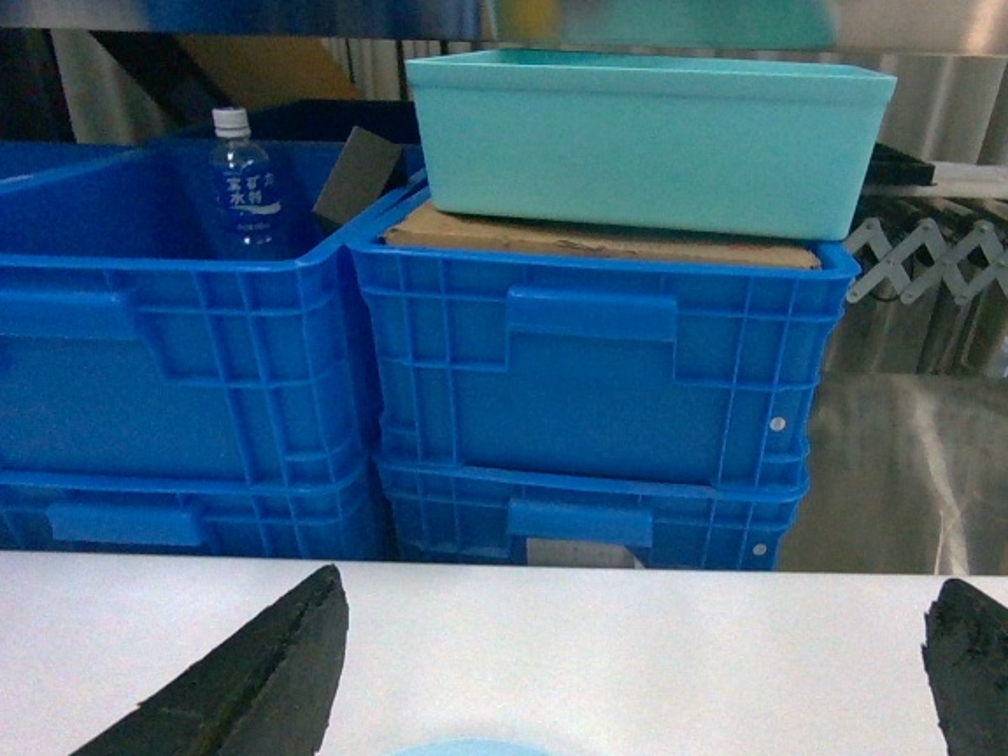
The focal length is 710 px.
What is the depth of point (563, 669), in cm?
42.1
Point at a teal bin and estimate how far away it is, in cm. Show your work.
Pixel: (649, 139)
Endpoints: (419, 131), (869, 155)
Span in pixels = sqrt((869 - 419)**2 + (155 - 131)**2) = 451 px
Real span ~ 30.0 cm
Depth = focal length * real span / span in pixels = 710 * 30.0 / 451 = 47.2 cm
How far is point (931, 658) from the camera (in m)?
0.099
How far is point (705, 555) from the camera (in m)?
0.526
